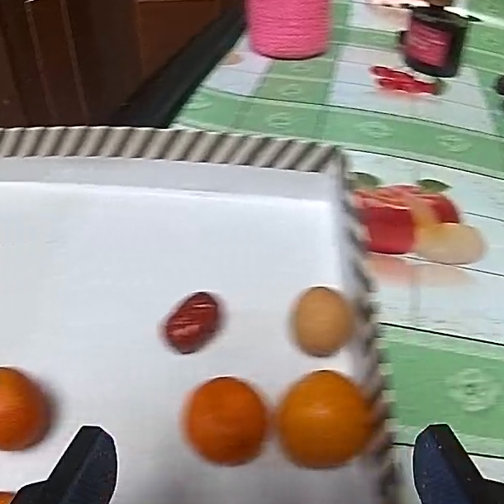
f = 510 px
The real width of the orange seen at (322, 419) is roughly 3.3cm.
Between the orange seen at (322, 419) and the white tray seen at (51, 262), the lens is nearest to the orange.
